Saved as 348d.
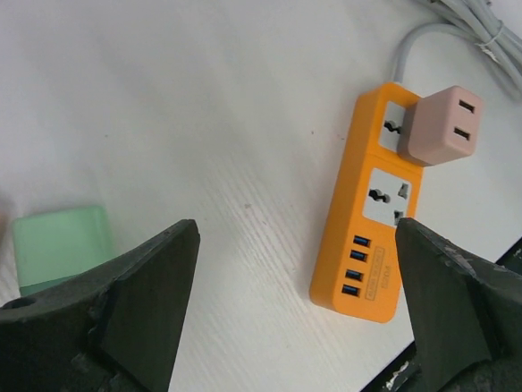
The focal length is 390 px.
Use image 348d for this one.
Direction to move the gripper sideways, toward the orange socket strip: right.
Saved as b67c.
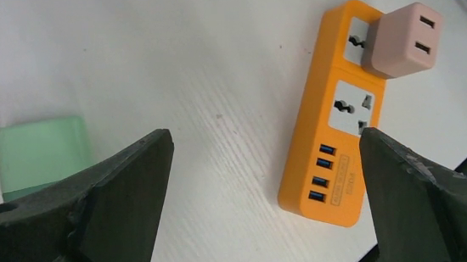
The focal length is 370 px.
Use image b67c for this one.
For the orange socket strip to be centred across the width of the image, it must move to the left.
